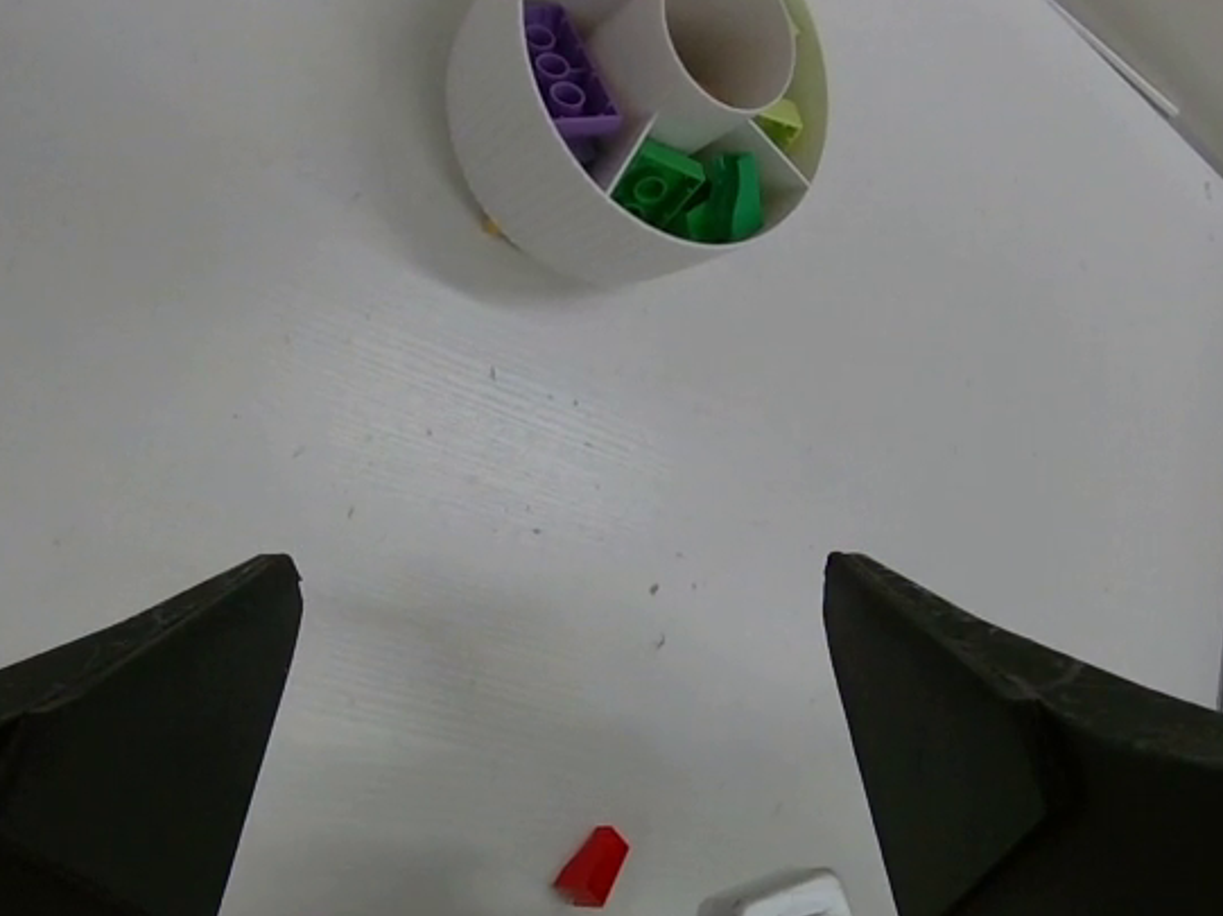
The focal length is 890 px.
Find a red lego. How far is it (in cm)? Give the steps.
Position in the image: (586, 883)
Edge pixels: (570, 903), (622, 837)
Apparent size = √((622 - 570)² + (903 - 837)²) = 84 px
Real size ≈ 3.6 cm
Depth = focal length × real size / apparent size = 890 × 3.6 / 84 = 38.1 cm
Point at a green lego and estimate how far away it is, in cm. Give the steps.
Position in the image: (661, 182)
Edge pixels: (629, 166), (691, 203)
Apparent size = √((691 - 629)² + (203 - 166)²) = 72 px
Real size ≈ 3.0 cm
Depth = focal length × real size / apparent size = 890 × 3.0 / 72 = 37.1 cm
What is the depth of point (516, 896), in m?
0.389
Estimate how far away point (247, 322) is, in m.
0.340
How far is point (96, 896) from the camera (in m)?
0.091
